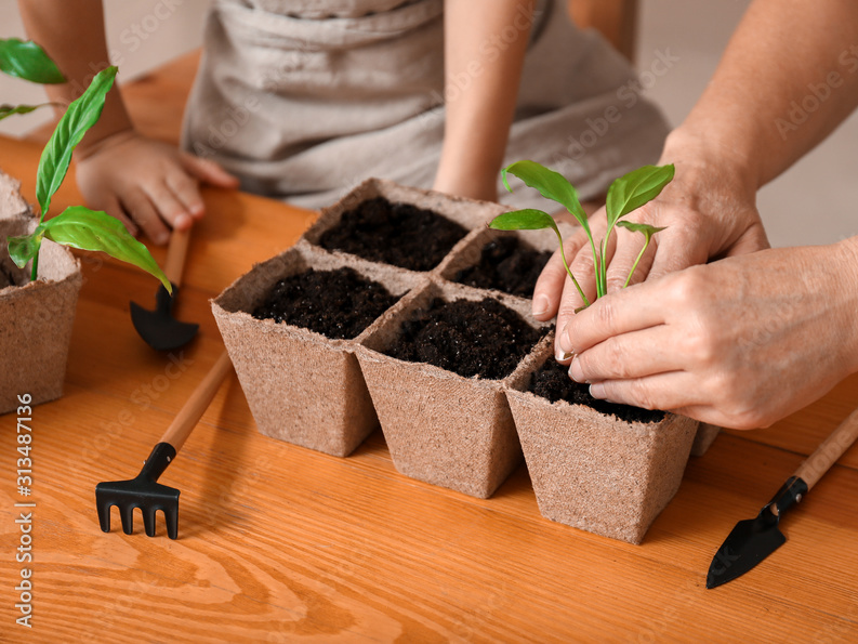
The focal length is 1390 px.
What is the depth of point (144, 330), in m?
0.782
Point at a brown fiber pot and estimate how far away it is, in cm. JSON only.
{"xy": [441, 405], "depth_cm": 66.7}
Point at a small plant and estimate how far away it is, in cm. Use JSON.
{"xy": [568, 197], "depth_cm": 66.9}
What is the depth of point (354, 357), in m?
0.683
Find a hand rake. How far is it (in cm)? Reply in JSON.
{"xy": [158, 463], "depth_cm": 68.1}
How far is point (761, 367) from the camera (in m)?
0.630
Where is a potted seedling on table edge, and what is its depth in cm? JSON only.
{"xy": [580, 426], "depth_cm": 63.7}
